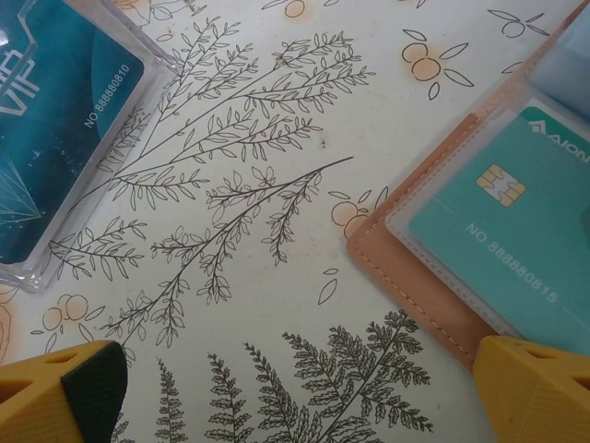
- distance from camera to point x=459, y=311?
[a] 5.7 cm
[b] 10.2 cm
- [b] 10.2 cm
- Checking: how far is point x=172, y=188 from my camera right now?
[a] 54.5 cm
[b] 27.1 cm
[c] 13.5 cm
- [c] 13.5 cm
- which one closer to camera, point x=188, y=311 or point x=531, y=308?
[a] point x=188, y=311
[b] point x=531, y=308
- [b] point x=531, y=308
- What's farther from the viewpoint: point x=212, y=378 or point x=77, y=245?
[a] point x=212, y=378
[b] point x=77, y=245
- [b] point x=77, y=245
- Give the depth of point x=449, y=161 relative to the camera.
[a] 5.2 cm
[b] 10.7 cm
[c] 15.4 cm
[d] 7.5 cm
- [b] 10.7 cm
